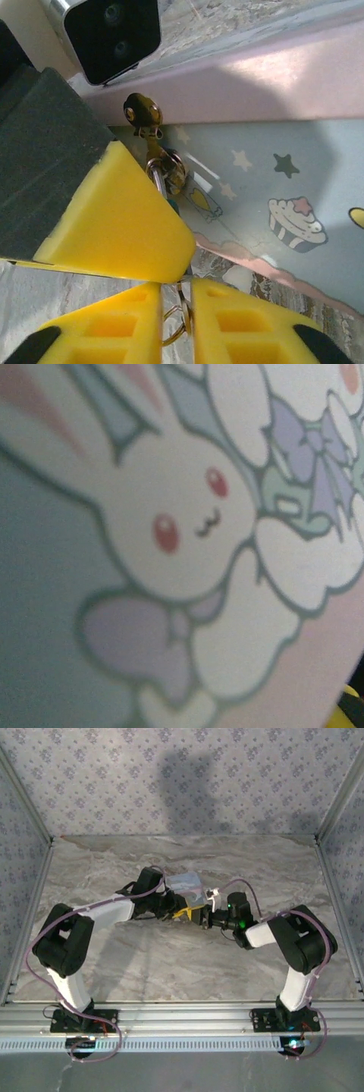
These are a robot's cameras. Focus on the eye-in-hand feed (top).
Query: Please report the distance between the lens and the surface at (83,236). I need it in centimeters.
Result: 6.8 centimeters.
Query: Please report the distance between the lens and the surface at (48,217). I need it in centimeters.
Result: 6.6 centimeters.
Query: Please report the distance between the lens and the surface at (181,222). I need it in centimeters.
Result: 8.4 centimeters.
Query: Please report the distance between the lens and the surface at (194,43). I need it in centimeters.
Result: 41.5 centimeters.
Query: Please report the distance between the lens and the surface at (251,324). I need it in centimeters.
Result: 7.3 centimeters.
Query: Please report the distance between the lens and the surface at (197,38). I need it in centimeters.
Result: 41.8 centimeters.
